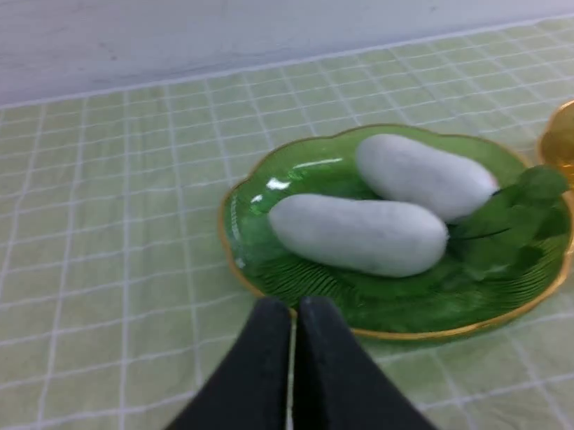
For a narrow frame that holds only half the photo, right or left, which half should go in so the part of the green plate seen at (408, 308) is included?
Right
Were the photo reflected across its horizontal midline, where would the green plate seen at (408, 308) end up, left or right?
Right
